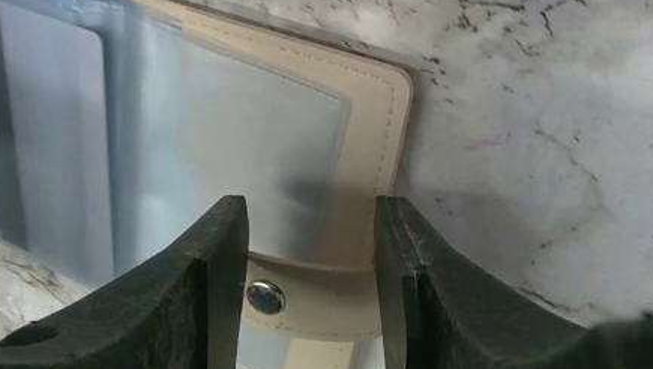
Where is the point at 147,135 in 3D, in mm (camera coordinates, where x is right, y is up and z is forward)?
(-48, 14, 177)

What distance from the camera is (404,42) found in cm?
13.9

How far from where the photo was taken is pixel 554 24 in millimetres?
124

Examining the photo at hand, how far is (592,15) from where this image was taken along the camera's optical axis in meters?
0.120

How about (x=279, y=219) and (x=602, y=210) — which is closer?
(x=602, y=210)

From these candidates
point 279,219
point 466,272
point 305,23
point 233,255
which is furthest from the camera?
point 279,219

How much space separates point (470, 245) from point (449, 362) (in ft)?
0.307

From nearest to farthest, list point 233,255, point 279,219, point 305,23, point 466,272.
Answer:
point 466,272
point 233,255
point 305,23
point 279,219

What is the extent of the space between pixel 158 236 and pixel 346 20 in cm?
8.8

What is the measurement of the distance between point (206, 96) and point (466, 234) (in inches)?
2.85

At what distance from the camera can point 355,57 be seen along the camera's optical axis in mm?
145

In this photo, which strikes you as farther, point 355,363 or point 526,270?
point 355,363

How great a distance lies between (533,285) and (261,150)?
0.073 meters

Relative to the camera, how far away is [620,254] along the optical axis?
0.457 ft

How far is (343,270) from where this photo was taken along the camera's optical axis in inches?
6.44

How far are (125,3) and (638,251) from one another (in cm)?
13.6

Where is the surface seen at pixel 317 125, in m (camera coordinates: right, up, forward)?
(-0.002, 0.014, 0.153)

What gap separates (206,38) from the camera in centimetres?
15.8

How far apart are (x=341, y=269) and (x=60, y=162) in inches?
3.61

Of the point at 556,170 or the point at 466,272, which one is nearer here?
the point at 466,272

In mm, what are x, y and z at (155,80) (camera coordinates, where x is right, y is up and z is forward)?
(-44, 27, 169)

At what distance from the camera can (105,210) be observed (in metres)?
0.195

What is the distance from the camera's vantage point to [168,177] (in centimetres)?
18.1
